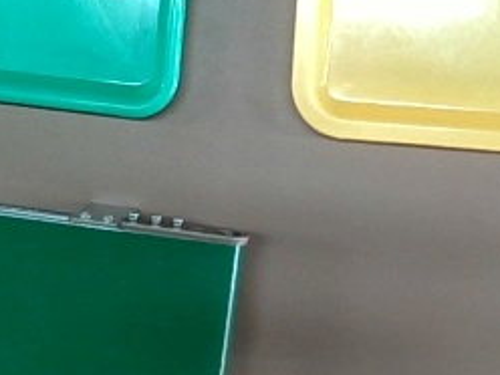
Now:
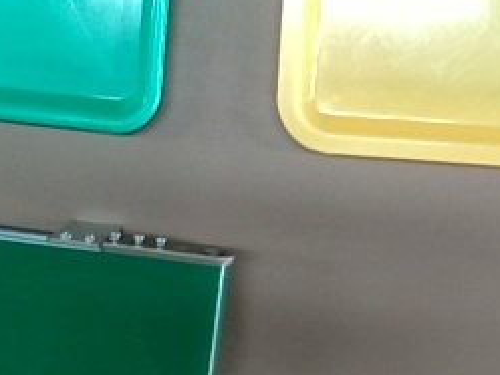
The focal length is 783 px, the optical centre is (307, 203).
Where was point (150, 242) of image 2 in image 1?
[167, 223]
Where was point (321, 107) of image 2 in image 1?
[334, 94]
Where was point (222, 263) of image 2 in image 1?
[237, 243]
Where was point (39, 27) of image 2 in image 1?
[60, 14]
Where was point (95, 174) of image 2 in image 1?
[113, 158]
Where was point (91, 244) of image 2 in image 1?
[110, 224]
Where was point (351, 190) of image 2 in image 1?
[362, 175]
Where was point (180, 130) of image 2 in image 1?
[196, 115]
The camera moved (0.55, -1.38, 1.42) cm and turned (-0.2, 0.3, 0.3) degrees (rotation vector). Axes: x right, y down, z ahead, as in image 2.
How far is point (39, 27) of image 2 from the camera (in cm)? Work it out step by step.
Match in image 1: (60, 14)
Lens distortion: small
Without the rotation = (60, 14) rotated by (0.2, -0.3, -0.3) degrees = (54, 12)
Parallax in x = 54 − 39 = 15 px
Pixels from centre = 54 − 307 = -253 px
Depth = (focal length × move right − pixels from centre × move ahead) / parallax = (783 × 0.55 − (-253) × 1.42) / 15 = (430.65 − (-359.26)) / 15 = 789.91 / 15 = 52.7 cm
